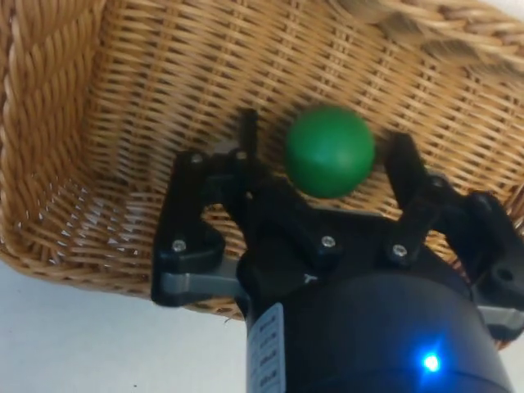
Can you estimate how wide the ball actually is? About 4.2 cm.
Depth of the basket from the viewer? About 23.3 cm.
